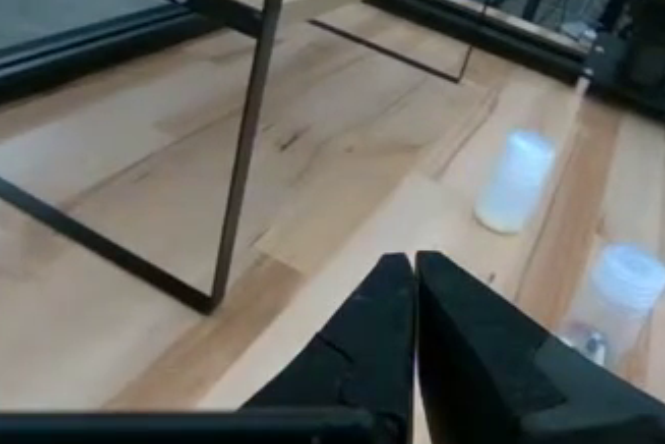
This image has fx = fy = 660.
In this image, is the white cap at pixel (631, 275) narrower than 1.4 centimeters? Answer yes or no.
No

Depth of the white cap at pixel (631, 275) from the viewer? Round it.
Approx. 32 centimeters

